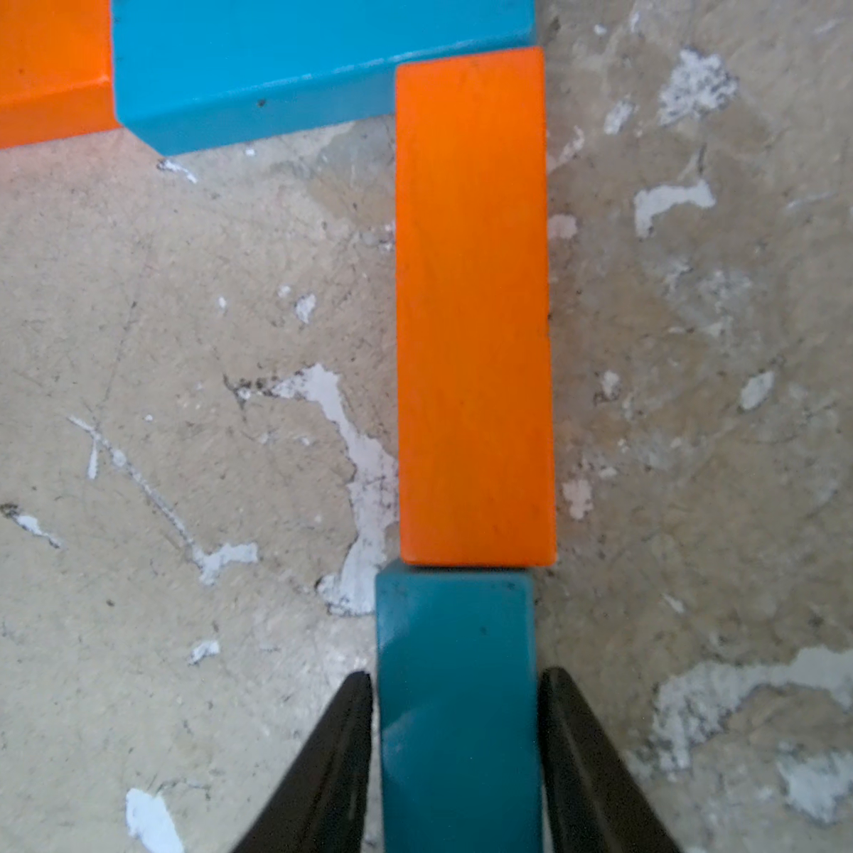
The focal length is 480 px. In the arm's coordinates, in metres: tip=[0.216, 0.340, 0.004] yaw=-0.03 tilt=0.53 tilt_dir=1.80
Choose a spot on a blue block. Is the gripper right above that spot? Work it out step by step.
Blue block: at (453, 620)
Where the gripper would land: (454, 699)
Offset right in the image: about 0.001 m
Offset up in the image: about 0.018 m
Image right, in the arm's axes = (cos(yaw), sin(yaw)) = (cos(-0.03), sin(-0.03)) = (1.000, -0.030)
Image up, in the arm's axes = (-sin(yaw), cos(yaw)) = (0.030, 1.000)
Move = offset right * image right + offset up * image up = 0.001 * (1.000, -0.030) + 0.018 * (0.030, 1.000) = (0.002, 0.018) m
New position = tip + move = (0.216, 0.340) + (0.002, 0.018) = (0.218, 0.358) m
Distance to move = sqrt(0.002^2 + 0.018^2) = 0.018 m
Lined up (within 0.02 m)? 0.018 < 0.02, so yes
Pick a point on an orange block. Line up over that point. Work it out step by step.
Orange block: at (478, 466)
Where the gripper would land: (454, 699)
Offset right in the image: about 0.006 m
Offset up in the image: about 0.043 m
Image right, in the arm's axes = (cos(yaw), sin(yaw)) = (cos(-0.03), sin(-0.03)) = (1.000, -0.030)
Image up, in the arm's axes = (-sin(yaw), cos(yaw)) = (0.030, 1.000)
Move = offset right * image right + offset up * image up = 0.006 * (1.000, -0.030) + 0.043 * (0.030, 1.000) = (0.007, 0.043) m
New position = tip + move = (0.216, 0.340) + (0.007, 0.043) = (0.223, 0.383) m
Distance to move = sqrt(0.007^2 + 0.043^2) = 0.044 m
Lined up already (within 0.02 m)? 0.044 >= 0.02, so no
